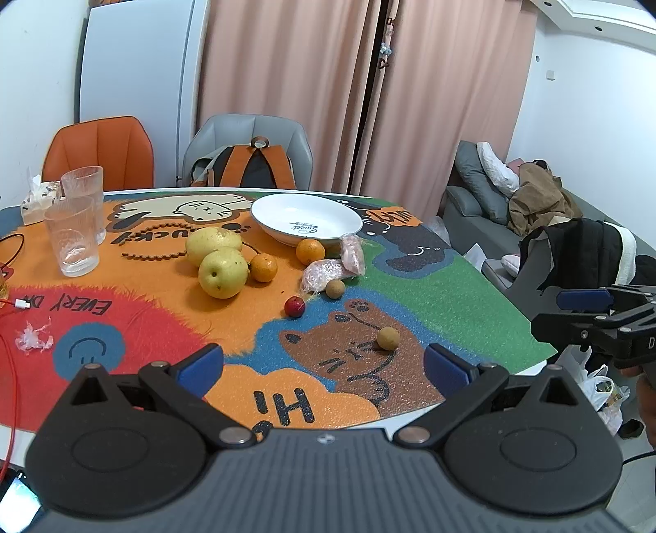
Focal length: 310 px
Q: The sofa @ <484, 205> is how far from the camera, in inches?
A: 80.6
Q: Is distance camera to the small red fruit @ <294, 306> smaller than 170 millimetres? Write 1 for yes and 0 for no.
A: 0
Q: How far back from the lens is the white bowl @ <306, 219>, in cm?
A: 60.9
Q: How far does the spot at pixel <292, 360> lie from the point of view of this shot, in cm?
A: 31.5
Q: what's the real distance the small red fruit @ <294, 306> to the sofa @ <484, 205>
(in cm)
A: 216.3
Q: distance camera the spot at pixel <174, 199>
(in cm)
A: 62.1
